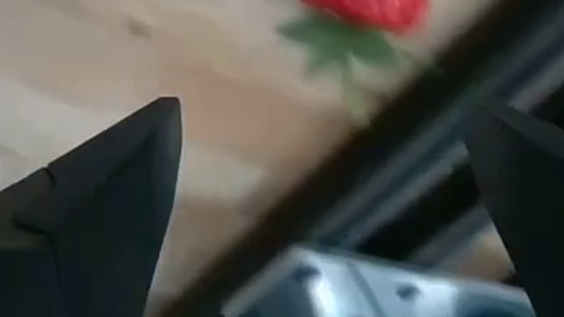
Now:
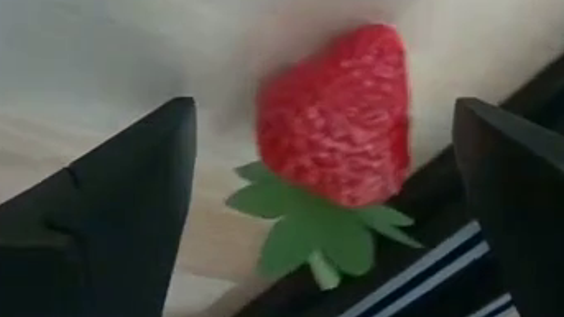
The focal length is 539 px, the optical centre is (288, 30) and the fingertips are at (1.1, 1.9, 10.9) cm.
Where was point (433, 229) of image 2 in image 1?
[453, 65]
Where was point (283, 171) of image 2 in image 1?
[326, 5]
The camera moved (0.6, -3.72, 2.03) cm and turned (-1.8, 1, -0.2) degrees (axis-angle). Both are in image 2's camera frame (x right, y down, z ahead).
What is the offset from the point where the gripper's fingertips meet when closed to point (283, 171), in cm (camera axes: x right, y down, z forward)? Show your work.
Match in image 1: (326, 5)
Lens distortion: small
With the camera's turn undone = (326, 5) rotated by (1.8, -1, 0.2) degrees = (317, -12)
Disparity in y = -12 − 171 = -183 px
Pixels from centre = -12 − 30 = -42 px
Depth = (focal length × move down − pixels from centre × move ahead) ÷ disparity = (539 × (-3.72) − (-42) × 2.03) ÷ (-183) = (-2005.08 − (-85.26)) ÷ (-183) = -1919.82 ÷ (-183) = 10.5 cm
Right of the camera = (x − centre x) × depth ÷ focal length = (283 − 288) × 10.5 ÷ 539 = -0.1 cm
Down from the camera = (y − centre y) × depth ÷ focal length = (171 − 30) × 10.5 ÷ 539 = 2.7 cm
Offset = (right, down, depth) − fingertips = (-0.1, 2.7, 10.5) − (1.1, 1.9, 10.9) = (-1.2, 0.8, -0.4) cm
Between the fingers? yes
